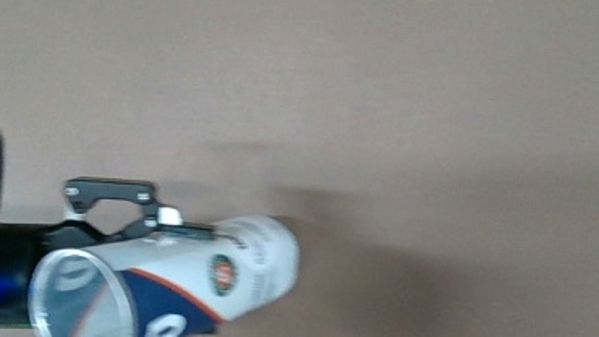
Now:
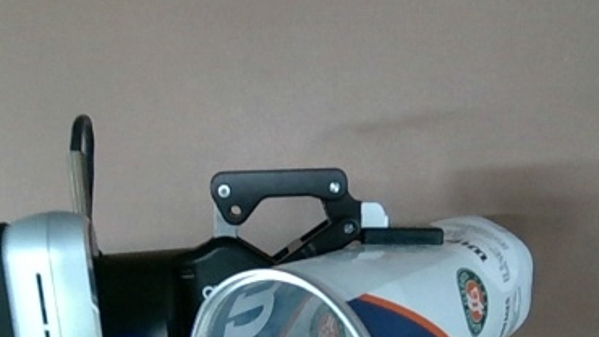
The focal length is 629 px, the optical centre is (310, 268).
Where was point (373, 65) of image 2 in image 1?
[217, 99]
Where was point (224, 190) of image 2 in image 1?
[73, 191]
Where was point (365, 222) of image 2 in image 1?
[162, 220]
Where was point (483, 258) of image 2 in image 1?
[242, 247]
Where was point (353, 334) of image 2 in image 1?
[104, 286]
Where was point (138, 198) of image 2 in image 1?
[58, 171]
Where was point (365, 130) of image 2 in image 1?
[209, 144]
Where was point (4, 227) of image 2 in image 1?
out of view
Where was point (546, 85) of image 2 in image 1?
[318, 131]
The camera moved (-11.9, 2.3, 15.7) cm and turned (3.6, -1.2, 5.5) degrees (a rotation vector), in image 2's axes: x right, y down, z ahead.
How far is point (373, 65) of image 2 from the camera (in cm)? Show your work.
In image 1: (217, 99)
Lens distortion: small
With the camera's turn undone = (217, 99) rotated by (-3.6, 1.2, -5.5) degrees = (218, 150)
Shift in x = 218 - 373 = -155 px
Pixels from centre = 218 - 310 = -92 px
Depth = (focal length · move right - pixels from centre · move ahead) / shift = (629 · (-11.9) - (-92) · 15.7) / (-155) = (-7485.1 - (-1444.4)) / (-155) = -6040.7 / (-155) = 39.0 cm
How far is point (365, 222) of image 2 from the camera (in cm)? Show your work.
In image 1: (162, 220)
Lens distortion: small
With the camera's turn undone = (162, 220) rotated by (-3.6, 1.2, -5.5) degrees = (174, 273)
Shift in x = 174 - 365 = -191 px
Pixels from centre = 174 - 310 = -136 px
Depth = (focal length · move right - pixels from centre · move ahead) / shift = (629 · (-11.9) - (-136) · 15.7) / (-191) = (-7485.1 - (-2135.2)) / (-191) = -5349.9 / (-191) = 28.0 cm
